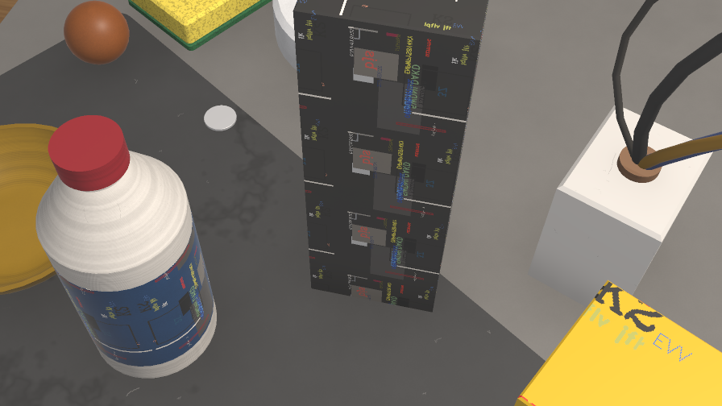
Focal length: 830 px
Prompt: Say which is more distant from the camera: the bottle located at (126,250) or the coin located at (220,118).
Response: Farther: the coin

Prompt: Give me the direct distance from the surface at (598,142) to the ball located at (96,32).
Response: My estimate is 329mm.

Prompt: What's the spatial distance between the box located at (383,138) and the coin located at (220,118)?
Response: Somewhere around 220mm.

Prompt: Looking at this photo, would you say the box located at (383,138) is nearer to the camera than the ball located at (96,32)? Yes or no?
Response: yes

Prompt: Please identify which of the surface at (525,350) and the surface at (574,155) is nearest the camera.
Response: It looks like the surface at (525,350) is nearer.

